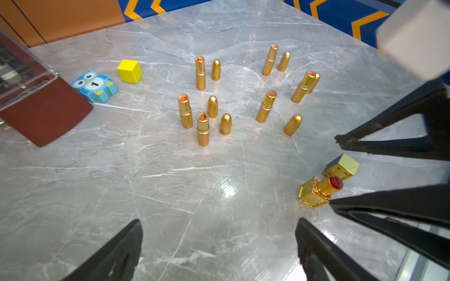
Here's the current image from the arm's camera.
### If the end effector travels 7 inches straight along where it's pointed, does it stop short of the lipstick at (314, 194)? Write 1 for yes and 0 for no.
0

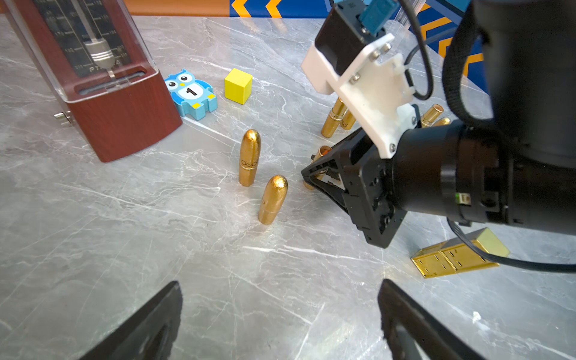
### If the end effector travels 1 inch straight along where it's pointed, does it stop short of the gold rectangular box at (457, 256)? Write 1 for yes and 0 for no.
1

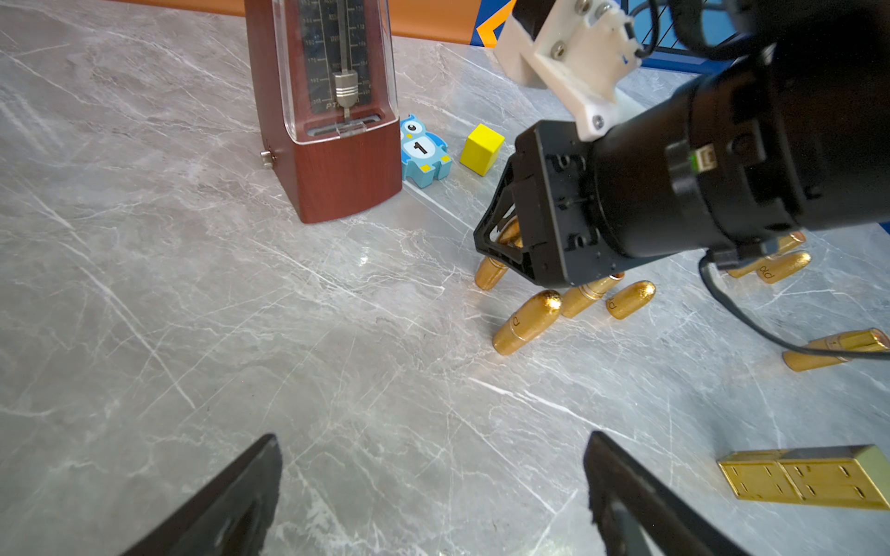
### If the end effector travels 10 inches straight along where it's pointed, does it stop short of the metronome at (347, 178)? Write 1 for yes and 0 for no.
0

